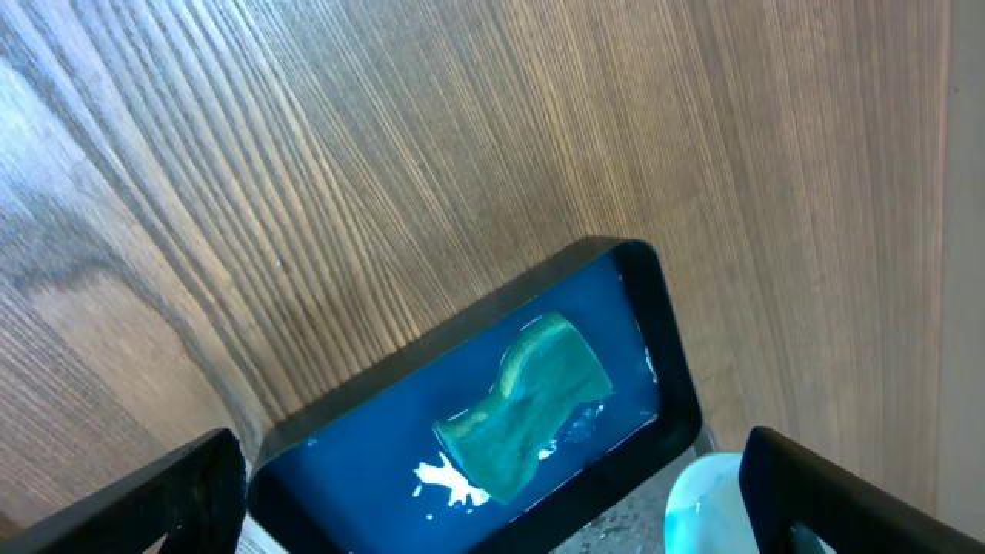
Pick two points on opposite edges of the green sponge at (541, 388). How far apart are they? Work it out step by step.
True size ≈ 11.1 cm
Endpoints: (464, 472), (585, 341)
Apparent size = √((585 − 464)² + (472 − 341)²) = 178 px
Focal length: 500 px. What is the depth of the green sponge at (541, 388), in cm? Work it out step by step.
Depth = focal length × true size / apparent size = 500 × 11.1 / 178 = 31.2 cm
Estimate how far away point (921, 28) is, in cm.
40.1
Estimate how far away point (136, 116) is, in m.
0.221
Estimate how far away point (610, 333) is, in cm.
35.6
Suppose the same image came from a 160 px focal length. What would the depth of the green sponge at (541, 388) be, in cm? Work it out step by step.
Depth = focal length × true size / apparent size = 160 × 11.1 / 178 = 10.0 cm
